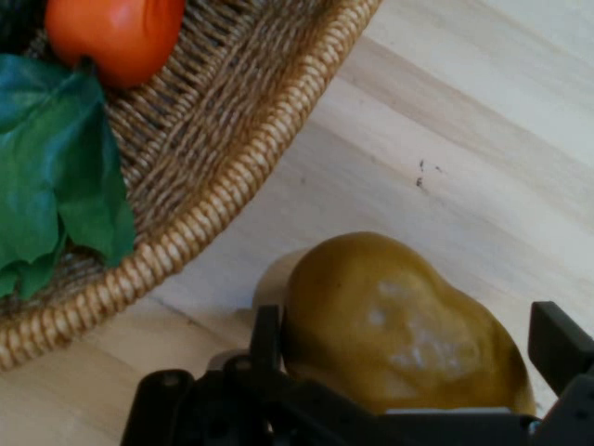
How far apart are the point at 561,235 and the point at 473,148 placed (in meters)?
0.051

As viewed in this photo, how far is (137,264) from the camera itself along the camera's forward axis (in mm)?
134

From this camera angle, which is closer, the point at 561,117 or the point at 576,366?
the point at 576,366

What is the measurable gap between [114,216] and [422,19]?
6.34 inches

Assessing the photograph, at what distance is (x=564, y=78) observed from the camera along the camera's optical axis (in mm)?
257

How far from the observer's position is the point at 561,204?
242 mm

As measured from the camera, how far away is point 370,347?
0.157 m

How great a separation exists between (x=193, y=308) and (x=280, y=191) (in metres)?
0.057

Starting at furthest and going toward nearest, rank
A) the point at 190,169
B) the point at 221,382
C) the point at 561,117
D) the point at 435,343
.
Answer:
1. the point at 561,117
2. the point at 190,169
3. the point at 435,343
4. the point at 221,382

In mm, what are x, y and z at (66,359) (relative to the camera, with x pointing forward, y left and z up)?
(197, 80, -47)

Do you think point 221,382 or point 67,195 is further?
point 67,195

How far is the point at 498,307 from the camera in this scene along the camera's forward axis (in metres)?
0.226

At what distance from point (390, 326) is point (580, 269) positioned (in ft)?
0.395

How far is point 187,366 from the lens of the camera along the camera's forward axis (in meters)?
0.202

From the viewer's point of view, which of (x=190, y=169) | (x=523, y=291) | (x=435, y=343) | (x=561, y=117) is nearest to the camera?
(x=435, y=343)

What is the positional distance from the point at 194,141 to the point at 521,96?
5.75 inches

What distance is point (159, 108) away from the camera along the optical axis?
21.7cm

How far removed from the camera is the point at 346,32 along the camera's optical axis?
158mm

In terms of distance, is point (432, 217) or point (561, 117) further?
point (561, 117)

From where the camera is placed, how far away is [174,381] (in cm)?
12.1

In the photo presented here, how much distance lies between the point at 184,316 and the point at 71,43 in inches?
3.96

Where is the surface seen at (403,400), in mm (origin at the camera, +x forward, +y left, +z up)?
(154, -29, -48)

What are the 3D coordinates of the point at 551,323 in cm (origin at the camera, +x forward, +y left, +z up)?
(15.8, -7.1, -2.8)
